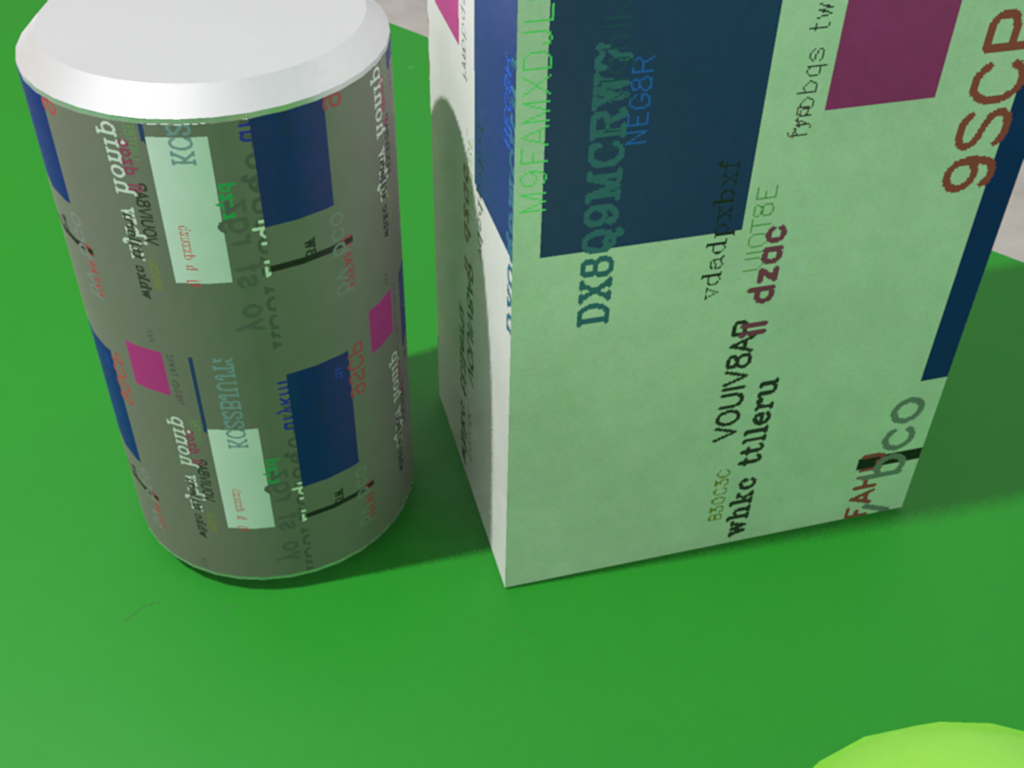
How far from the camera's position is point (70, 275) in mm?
350

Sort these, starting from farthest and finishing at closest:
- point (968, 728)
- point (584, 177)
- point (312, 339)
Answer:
point (312, 339), point (584, 177), point (968, 728)

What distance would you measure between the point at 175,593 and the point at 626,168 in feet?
0.467

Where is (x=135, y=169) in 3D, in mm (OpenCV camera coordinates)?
(-62, -36, 189)

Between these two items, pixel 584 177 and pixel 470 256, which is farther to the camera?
pixel 470 256

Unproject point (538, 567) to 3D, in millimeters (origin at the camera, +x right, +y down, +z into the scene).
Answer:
(6, 42, 259)

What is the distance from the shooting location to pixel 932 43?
19.6cm

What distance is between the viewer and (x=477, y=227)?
22.6 cm

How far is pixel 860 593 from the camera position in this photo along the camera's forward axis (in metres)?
0.262

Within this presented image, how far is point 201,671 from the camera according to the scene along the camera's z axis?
0.243 meters

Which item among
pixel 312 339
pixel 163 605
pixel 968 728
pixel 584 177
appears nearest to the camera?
pixel 968 728

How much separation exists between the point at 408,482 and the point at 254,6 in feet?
0.382

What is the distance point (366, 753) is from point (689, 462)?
0.091 m

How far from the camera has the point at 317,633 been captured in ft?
0.822

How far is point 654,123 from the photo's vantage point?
191 millimetres

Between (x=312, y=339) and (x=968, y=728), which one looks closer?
(x=968, y=728)

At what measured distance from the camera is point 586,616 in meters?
0.255

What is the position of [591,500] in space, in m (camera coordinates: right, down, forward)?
(0.017, 0.025, 0.249)

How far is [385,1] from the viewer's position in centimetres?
228.7

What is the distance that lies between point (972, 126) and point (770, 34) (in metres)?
0.050

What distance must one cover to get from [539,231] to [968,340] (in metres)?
0.187

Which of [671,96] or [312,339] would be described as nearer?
[671,96]

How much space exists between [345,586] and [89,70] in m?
0.127
